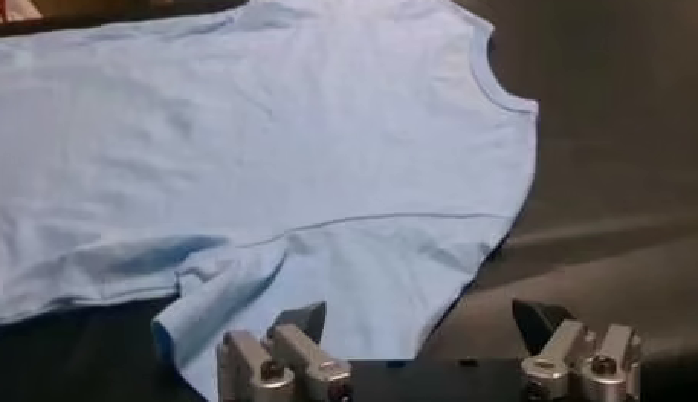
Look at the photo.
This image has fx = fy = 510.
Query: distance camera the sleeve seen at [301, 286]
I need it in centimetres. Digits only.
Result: 27.9
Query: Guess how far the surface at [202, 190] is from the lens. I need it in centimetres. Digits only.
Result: 34.2
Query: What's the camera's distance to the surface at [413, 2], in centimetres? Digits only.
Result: 52.3
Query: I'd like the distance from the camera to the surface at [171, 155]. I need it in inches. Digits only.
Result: 14.7
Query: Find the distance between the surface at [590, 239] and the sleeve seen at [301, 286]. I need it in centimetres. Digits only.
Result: 17.0
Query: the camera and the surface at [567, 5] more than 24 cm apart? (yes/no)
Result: Yes
